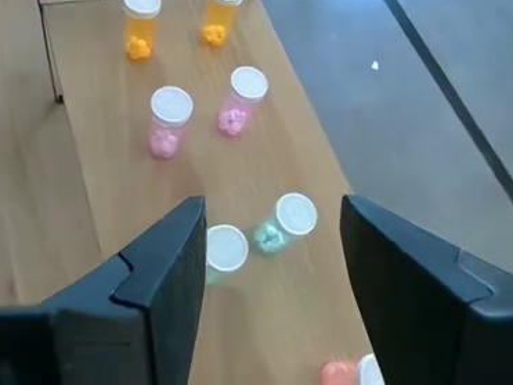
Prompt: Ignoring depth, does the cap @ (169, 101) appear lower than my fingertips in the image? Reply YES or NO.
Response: NO

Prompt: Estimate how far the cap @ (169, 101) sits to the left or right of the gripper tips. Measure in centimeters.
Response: Left by 5.5 centimeters

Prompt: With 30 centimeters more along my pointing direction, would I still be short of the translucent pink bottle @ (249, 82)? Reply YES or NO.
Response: NO

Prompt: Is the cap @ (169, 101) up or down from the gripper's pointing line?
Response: Down

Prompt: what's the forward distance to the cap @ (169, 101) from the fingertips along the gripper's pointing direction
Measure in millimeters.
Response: 179 millimeters

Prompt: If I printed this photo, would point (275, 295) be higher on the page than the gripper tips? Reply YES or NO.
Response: NO

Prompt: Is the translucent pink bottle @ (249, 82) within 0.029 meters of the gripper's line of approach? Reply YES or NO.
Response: YES

